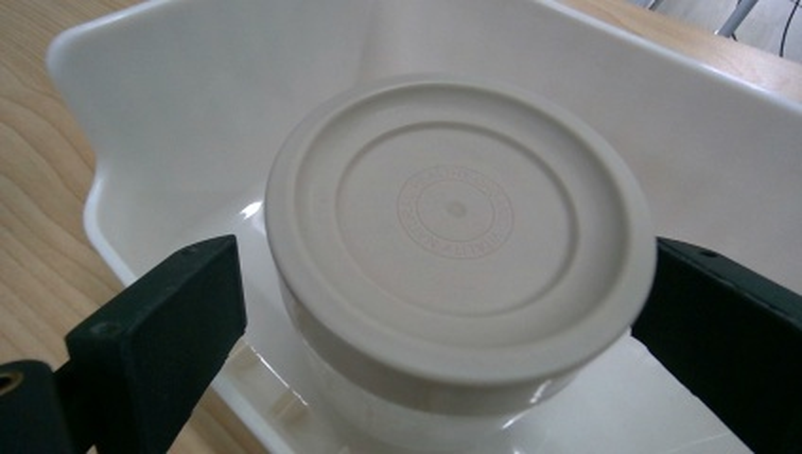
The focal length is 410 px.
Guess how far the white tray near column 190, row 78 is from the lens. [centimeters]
About 13.6 cm from the camera.
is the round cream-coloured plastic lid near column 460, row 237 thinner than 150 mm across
yep
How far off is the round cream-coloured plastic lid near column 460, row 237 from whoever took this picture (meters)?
The depth is 0.084 m.
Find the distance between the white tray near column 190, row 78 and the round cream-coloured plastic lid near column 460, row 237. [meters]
Roughly 0.110 m in a straight line.
